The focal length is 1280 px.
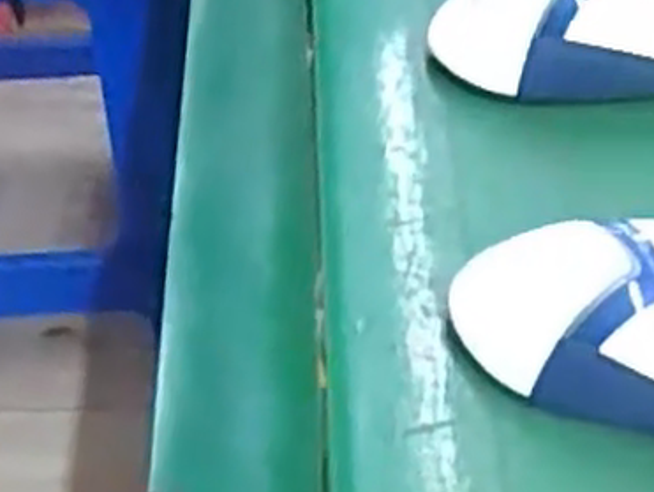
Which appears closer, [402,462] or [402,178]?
[402,462]

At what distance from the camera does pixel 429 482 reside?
39.5cm

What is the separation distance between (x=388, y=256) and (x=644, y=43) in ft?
0.478

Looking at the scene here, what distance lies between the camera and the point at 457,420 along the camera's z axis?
412mm

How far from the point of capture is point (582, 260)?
419 millimetres

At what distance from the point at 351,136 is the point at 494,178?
2.48 inches

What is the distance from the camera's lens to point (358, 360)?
0.435 m

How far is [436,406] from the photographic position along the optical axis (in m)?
0.416

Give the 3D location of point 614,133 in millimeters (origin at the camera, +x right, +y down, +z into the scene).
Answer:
(115, -46, 529)

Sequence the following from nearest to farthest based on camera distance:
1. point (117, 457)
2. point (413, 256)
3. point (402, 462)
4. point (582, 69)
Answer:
point (402, 462)
point (413, 256)
point (582, 69)
point (117, 457)

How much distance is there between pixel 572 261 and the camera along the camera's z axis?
421mm

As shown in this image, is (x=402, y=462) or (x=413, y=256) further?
(x=413, y=256)

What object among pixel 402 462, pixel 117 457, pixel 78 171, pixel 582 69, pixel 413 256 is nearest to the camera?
pixel 402 462

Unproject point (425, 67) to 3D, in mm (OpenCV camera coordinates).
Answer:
(42, -76, 556)

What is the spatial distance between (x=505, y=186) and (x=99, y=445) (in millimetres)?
997

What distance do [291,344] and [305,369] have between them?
0.041ft

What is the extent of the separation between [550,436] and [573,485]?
0.060 ft

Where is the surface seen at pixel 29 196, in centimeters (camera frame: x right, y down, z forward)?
(-42.1, -7.0, 178.5)

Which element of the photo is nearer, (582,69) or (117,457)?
(582,69)

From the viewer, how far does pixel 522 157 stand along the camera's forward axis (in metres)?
0.509

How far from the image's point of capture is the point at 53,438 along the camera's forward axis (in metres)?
1.364

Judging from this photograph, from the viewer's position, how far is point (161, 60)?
1.360m

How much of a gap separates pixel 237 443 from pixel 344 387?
46 millimetres
